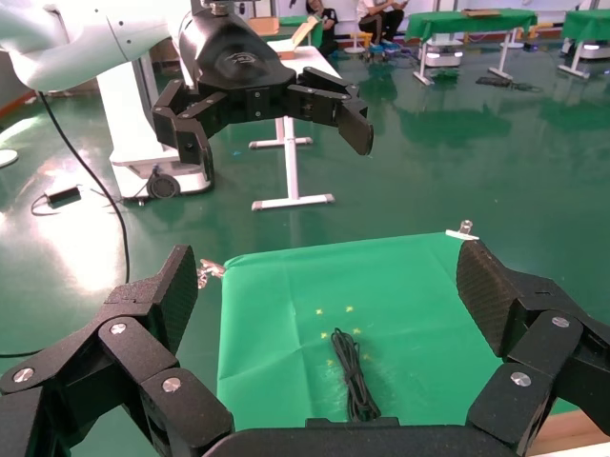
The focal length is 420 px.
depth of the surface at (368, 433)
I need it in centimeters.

About 7 cm from the camera.

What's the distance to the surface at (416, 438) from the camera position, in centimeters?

About 7 cm.

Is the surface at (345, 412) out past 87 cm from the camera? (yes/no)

No

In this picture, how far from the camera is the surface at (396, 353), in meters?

Roughly 0.70 m from the viewpoint.

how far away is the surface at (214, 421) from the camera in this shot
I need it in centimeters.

Looks like 7 cm.

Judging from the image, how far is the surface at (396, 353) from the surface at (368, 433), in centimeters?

Around 68 cm.

